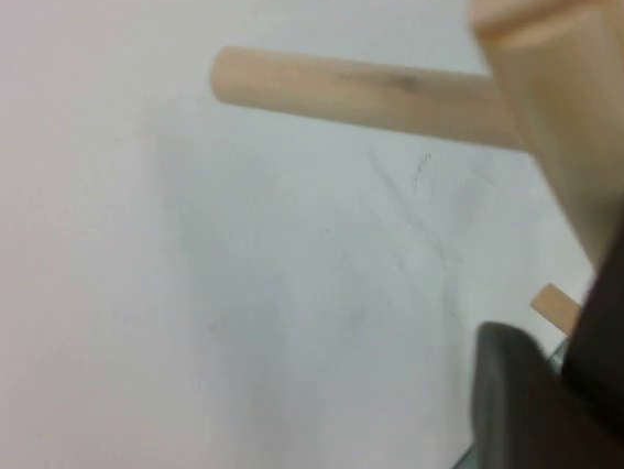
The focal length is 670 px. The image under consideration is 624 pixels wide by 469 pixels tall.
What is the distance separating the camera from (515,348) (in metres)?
0.103

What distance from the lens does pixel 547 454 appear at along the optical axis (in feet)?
0.237

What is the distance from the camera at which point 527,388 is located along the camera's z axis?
0.293 ft

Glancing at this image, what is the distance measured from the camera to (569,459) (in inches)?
2.80

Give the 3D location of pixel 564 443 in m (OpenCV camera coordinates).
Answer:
(0.028, 0.023, 0.075)

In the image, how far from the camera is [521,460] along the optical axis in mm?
71

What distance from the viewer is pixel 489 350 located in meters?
0.108

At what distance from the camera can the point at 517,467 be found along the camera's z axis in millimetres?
70

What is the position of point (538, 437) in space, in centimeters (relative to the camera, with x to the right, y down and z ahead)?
(2.6, 2.3, 7.6)

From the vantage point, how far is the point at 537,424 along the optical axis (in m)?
0.080

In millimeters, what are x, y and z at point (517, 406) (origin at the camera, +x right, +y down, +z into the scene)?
(26, 22, 84)

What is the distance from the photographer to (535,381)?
0.299ft
